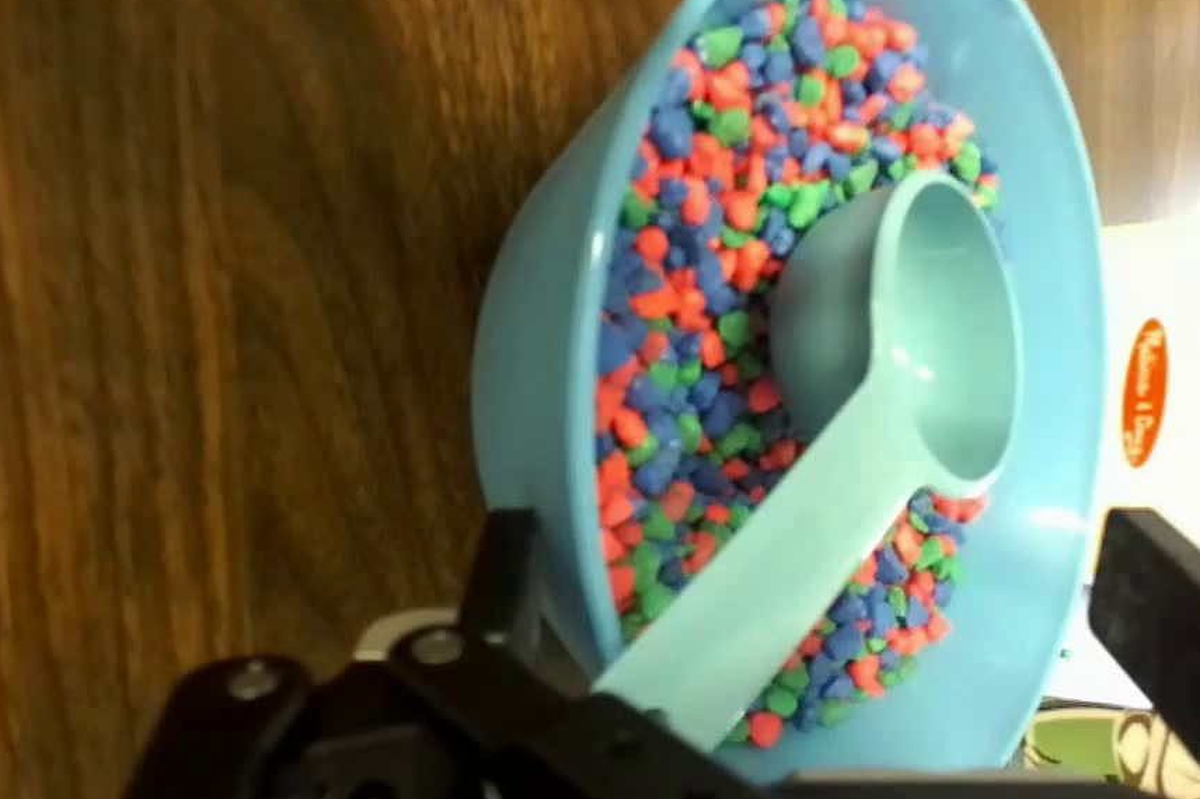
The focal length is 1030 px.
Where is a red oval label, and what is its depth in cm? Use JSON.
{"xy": [1147, 373], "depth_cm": 36.9}
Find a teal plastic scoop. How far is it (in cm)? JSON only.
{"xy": [897, 450], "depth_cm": 17.0}
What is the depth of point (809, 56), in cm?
18.7
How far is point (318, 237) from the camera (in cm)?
17.4
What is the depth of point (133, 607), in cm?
15.5
